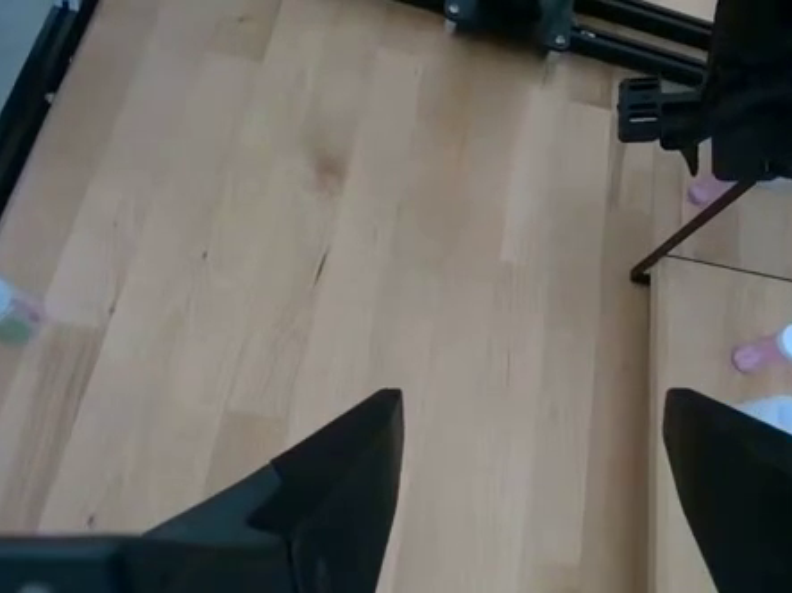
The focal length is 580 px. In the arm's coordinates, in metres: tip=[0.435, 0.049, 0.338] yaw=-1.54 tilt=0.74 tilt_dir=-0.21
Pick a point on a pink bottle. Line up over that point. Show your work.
Pink bottle: at (783, 347)
Spot straight below the gripper: (381, 500)
Gap right in the image: about 0.279 m
Gap up in the image: about 0.106 m
Image right, in the arm's axes = (cos(yaw), sin(yaw)) = (cos(-1.54), sin(-1.54)) = (0.031, -1.000)
Image up, in the arm's axes = (-sin(yaw), cos(yaw)) = (1.000, 0.031)
Move = gap right * image right + gap up * image up = 0.279 * (0.031, -1.000) + 0.106 * (1.000, 0.031) = (0.115, -0.276) m
New position = tip + move = (0.435, 0.049) + (0.115, -0.276) = (0.550, -0.227) m
Distance to move = sqrt(0.115^2 + (-0.276)^2) = 0.299 m
Already lined up (within 0.02 m)? 0.299 >= 0.02, so no
